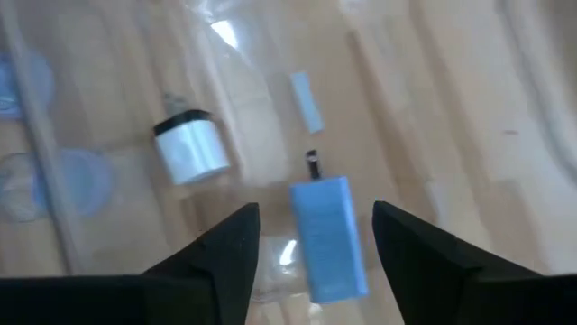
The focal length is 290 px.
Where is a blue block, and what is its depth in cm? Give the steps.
Pixel: (323, 208)
Edges: (318, 180), (340, 300)
Span in the image = sqrt((340 - 318)^2 + (300 - 180)^2) = 122 px
True span ≈ 5.6 cm
Depth = focal length * true span / span in the image = 290 * 5.6 / 122 = 13.3 cm
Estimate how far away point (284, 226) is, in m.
0.18
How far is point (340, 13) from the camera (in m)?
0.19
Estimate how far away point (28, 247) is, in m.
0.19
